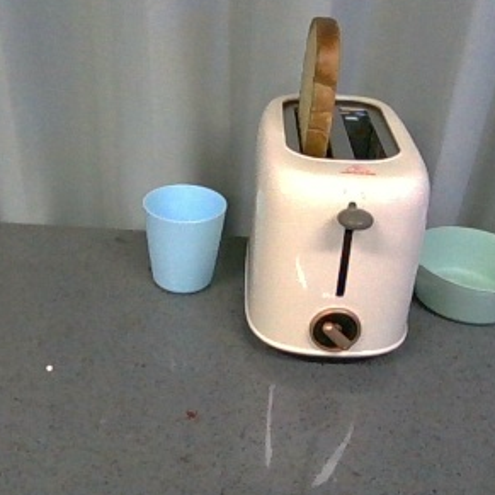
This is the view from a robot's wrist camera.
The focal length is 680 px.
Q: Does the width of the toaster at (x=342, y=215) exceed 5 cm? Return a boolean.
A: true
